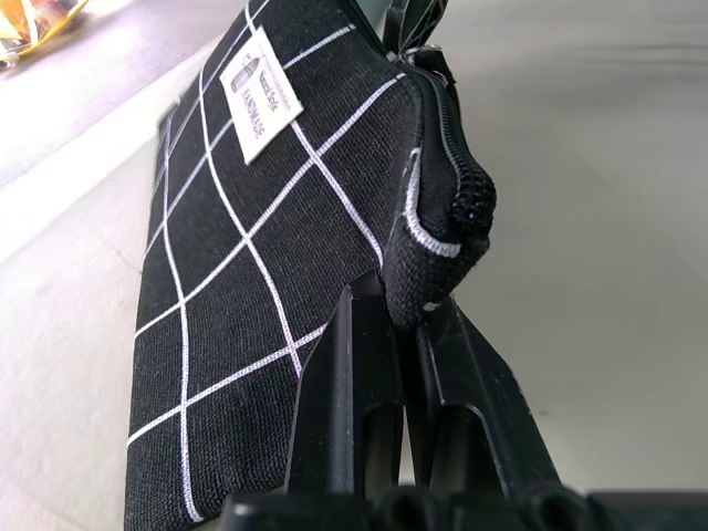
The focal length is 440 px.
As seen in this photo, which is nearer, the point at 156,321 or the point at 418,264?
the point at 418,264

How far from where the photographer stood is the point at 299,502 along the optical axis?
0.160ft

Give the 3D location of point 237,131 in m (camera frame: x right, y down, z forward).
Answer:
(-0.043, -0.050, 0.162)

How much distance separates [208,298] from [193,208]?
45mm

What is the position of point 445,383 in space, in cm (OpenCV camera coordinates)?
(1.3, 1.7, 6.3)

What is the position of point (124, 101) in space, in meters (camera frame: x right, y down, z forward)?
(-0.163, -0.117, 0.306)

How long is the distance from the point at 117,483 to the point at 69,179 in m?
0.19

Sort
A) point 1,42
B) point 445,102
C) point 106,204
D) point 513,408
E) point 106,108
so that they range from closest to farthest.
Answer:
point 513,408 < point 445,102 < point 106,204 < point 106,108 < point 1,42

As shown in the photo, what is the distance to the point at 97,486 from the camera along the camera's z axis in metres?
0.12

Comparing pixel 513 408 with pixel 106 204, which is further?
pixel 106 204

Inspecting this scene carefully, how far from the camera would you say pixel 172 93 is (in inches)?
11.93

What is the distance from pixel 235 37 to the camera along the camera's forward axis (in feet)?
0.59

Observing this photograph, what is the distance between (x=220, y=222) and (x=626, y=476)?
0.14 meters

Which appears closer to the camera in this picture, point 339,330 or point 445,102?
point 339,330

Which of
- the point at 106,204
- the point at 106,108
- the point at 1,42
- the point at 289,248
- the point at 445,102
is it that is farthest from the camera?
the point at 1,42

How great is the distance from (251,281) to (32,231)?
14.7 centimetres

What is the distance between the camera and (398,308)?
73 mm

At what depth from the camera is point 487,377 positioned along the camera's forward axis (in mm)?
65

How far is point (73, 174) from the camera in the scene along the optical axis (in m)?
0.24

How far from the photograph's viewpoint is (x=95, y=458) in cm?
12.5

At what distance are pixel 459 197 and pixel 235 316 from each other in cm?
8.7

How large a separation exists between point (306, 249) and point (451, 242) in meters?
0.06

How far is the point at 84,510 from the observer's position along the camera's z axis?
0.11 meters
